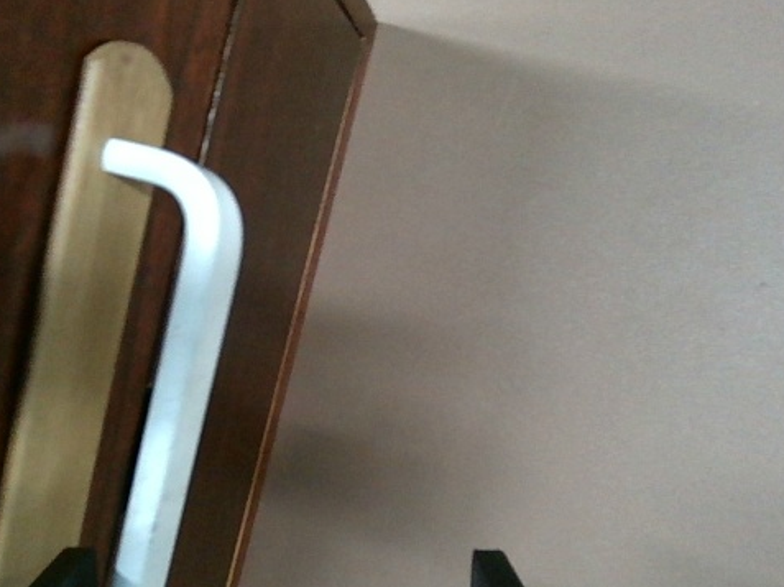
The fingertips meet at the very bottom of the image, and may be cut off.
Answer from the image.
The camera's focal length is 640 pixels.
In the left-right direction, how far is the white bar handle at [181, 402] from the fingers?
The horizontal offset in the image from the tool tip to the white bar handle at [181, 402] is 2.0 cm left.
Relative to the TCP, is the brass plate at [73, 370] off to the right? Answer yes or no.
No.
Looking at the wrist camera feed, what's the up/down separation between the white bar handle at [181, 402] and the gripper's pointing line?
In the end effector's frame, the white bar handle at [181, 402]'s up/down displacement from the approach line is 5.2 cm up.
camera to the white bar handle at [181, 402] distance pls
In camera coordinates, the white bar handle at [181, 402] has a depth of 13.4 cm.
In the gripper's frame of reference, is the brass plate at [73, 370] up or down from the jaws' axis, and how much?
In tool coordinates, the vertical delta from the gripper's pointing axis to the brass plate at [73, 370] is 5.7 cm up.
